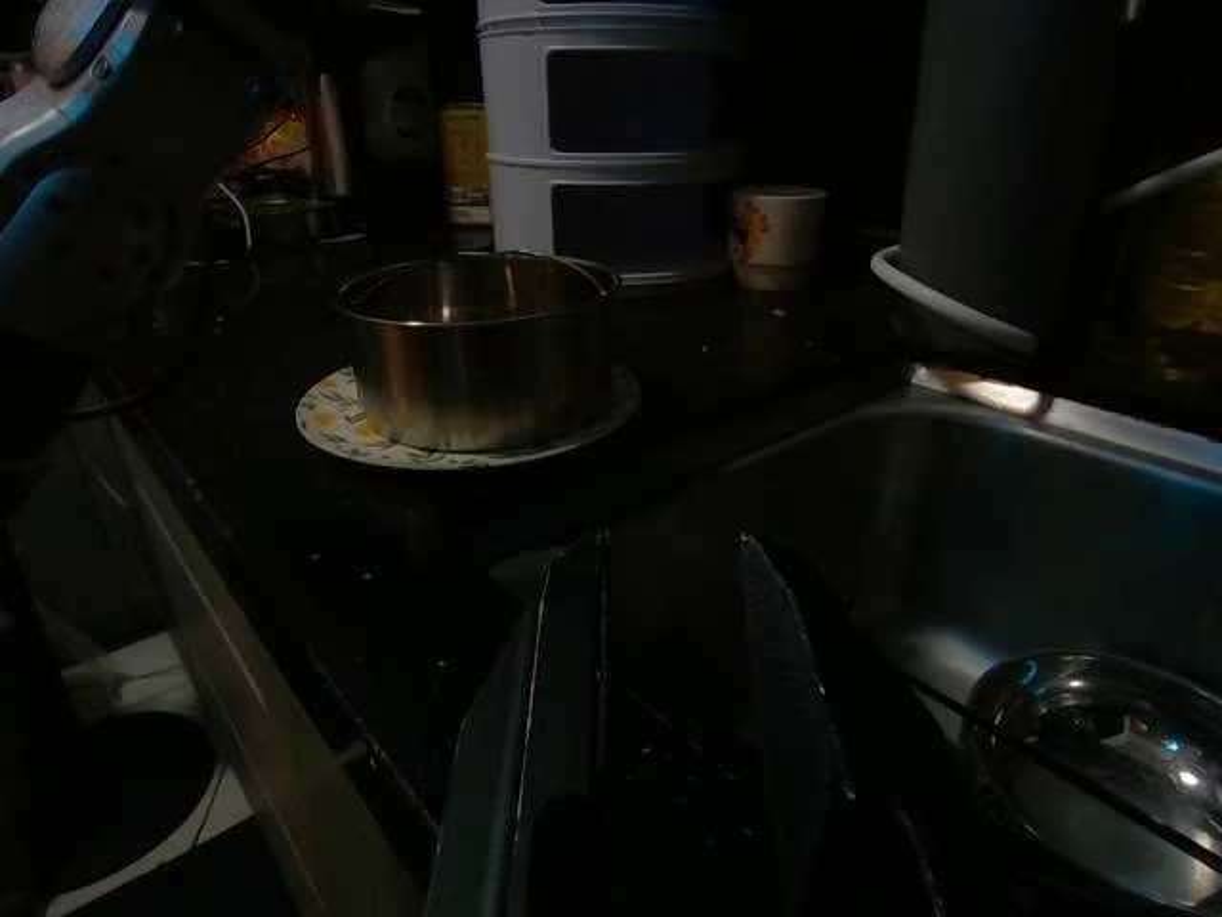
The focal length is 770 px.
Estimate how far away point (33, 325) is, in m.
0.228
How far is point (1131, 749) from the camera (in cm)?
43.4
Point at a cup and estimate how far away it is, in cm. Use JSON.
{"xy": [778, 220], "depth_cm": 66.9}
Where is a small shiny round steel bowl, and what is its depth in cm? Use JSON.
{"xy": [1138, 730], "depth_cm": 43.8}
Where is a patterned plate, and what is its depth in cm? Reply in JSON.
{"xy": [333, 421], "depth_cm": 42.5}
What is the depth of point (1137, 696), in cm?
44.8
